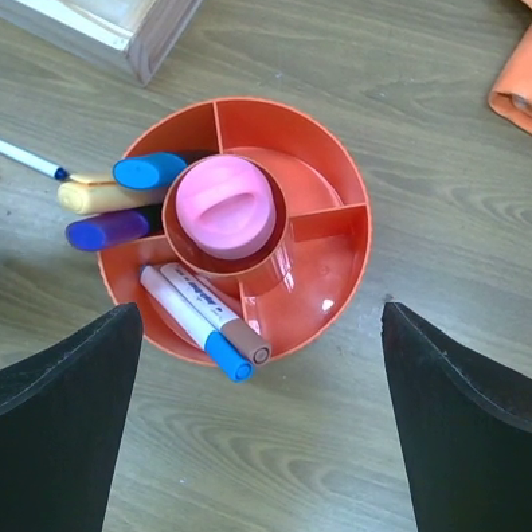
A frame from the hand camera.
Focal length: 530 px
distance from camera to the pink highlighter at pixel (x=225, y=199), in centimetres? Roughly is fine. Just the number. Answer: 22
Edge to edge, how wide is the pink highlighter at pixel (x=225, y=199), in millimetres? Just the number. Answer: 46
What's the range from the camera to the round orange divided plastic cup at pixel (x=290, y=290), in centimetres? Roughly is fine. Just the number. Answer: 34
